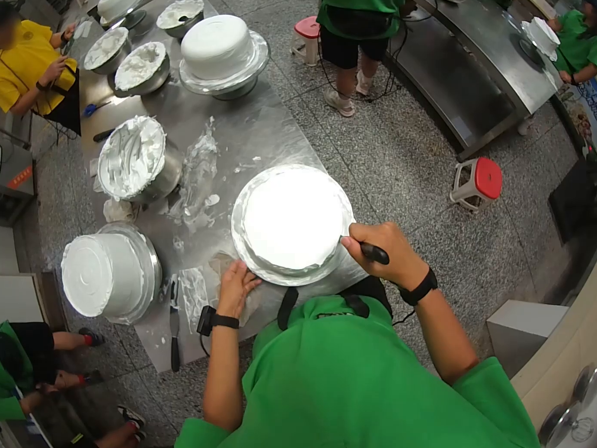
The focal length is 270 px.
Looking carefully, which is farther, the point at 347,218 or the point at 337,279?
the point at 337,279

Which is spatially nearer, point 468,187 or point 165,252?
point 165,252

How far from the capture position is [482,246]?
1413mm

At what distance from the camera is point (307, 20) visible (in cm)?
141.4

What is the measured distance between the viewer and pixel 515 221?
1402mm

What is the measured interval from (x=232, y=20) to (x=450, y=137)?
147.6cm

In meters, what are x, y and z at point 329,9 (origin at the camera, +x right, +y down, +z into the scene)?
(0.130, -0.837, 0.778)

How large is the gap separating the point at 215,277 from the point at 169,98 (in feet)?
2.18

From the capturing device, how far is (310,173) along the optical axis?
0.62m

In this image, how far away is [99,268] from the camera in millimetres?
478

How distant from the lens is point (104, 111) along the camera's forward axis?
80.3cm

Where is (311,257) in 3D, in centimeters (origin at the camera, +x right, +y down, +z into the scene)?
(2.6, 6.7, 52.6)

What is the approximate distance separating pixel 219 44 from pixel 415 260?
2.192 feet

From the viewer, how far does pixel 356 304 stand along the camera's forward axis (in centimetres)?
57.7

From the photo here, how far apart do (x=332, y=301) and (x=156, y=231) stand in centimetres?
55.5

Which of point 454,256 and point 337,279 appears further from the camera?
point 454,256

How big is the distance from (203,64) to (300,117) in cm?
100.8

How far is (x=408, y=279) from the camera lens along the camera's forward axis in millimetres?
366

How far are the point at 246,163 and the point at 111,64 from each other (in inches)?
32.32

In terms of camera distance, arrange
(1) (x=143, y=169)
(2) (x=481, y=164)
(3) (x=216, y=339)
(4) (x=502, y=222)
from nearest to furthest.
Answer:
(3) (x=216, y=339) < (1) (x=143, y=169) < (2) (x=481, y=164) < (4) (x=502, y=222)

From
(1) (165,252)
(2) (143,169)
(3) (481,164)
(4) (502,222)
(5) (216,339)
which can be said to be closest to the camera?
(5) (216,339)

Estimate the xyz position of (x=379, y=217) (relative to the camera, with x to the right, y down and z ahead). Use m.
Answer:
(0.462, -0.037, 1.470)

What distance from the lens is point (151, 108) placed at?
2.691 ft
